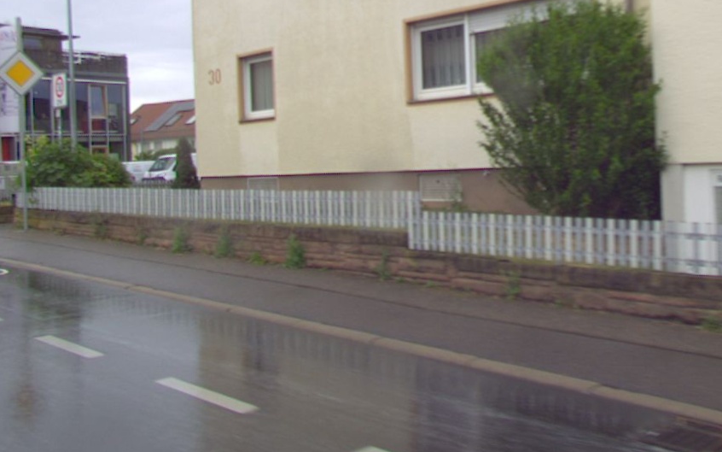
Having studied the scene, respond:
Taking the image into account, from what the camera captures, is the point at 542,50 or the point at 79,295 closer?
the point at 542,50

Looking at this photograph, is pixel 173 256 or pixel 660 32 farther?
pixel 173 256

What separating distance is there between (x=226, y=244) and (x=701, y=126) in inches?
237

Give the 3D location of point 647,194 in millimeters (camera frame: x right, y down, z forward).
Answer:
(3393, -345, 9781)

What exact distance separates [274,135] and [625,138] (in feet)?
29.3

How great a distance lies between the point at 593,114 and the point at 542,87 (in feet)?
2.24

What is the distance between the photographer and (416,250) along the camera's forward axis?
8.60m

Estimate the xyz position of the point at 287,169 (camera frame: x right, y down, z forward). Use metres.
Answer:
(-1.39, -1.07, 16.78)

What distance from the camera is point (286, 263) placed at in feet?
33.2

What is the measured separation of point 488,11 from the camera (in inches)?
501

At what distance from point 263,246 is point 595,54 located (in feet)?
15.1

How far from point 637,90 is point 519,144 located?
1793 millimetres

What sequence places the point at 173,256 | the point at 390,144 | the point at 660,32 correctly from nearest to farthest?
the point at 660,32, the point at 173,256, the point at 390,144

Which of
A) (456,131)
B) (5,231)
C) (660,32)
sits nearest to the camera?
(660,32)

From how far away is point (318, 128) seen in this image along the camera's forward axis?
1589 cm

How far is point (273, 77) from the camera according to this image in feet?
55.1

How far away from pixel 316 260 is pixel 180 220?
3.12 meters

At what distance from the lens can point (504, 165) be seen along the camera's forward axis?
416 inches

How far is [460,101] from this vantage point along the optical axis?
42.9 feet

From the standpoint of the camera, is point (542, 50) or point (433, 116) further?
point (433, 116)

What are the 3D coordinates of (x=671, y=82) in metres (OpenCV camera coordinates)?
(3.54, -1.58, 9.32)

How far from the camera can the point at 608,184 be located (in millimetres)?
9749

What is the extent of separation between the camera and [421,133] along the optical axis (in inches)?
544
